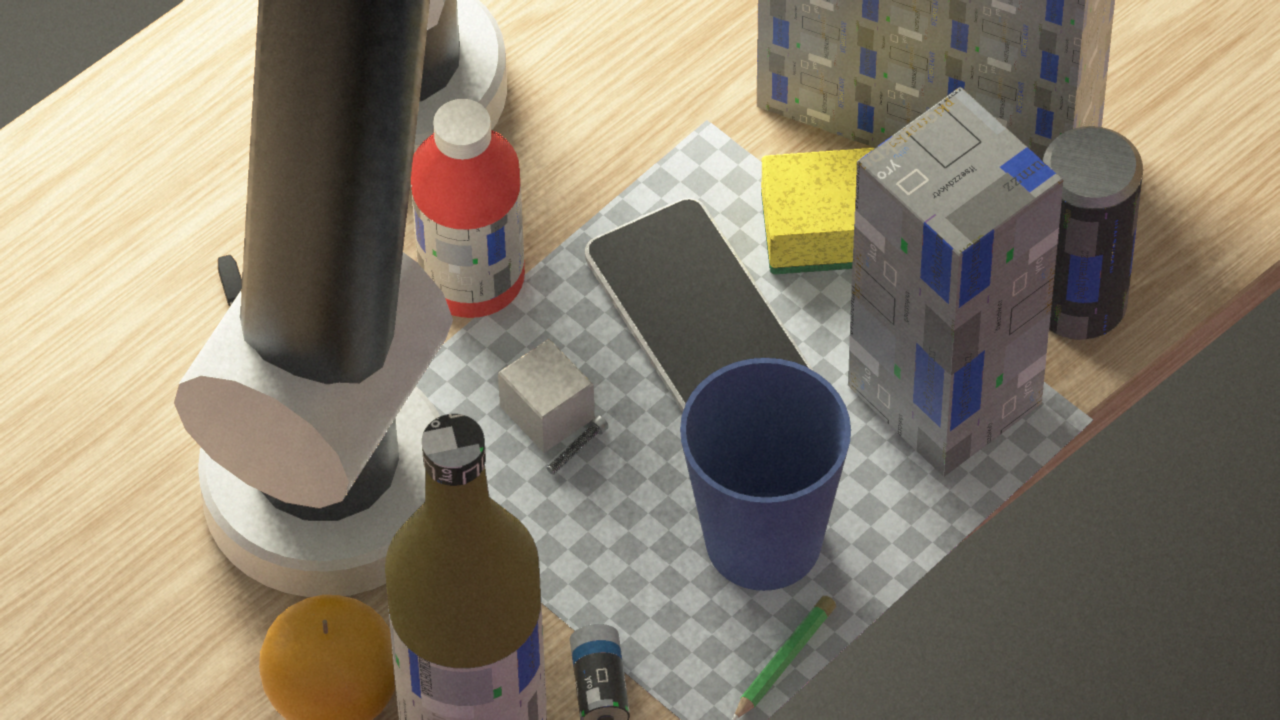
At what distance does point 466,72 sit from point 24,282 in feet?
0.888

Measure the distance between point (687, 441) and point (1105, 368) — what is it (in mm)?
276

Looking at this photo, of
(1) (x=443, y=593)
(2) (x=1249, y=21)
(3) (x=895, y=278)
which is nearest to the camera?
(1) (x=443, y=593)

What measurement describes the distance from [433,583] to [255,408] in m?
0.169

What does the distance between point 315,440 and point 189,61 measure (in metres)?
0.396

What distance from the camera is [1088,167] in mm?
2870

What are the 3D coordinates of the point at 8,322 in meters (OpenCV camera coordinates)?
(-0.346, -0.021, 2.984)

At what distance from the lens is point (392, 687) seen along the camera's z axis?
2.816 meters

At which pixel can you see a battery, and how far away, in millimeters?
(599, 673), 2828 millimeters

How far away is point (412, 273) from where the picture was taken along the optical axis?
110.01 inches

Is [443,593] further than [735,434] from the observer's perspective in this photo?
No

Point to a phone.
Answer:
(687,296)

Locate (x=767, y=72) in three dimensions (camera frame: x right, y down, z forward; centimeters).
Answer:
(7.1, -16.0, 302.5)

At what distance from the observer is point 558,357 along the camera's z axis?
9.593 ft

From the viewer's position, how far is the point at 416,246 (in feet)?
9.722

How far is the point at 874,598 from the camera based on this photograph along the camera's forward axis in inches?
113.45

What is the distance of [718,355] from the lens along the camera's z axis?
2957 mm

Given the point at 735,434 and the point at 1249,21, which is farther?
the point at 1249,21

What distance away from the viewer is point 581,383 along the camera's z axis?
291.5 cm
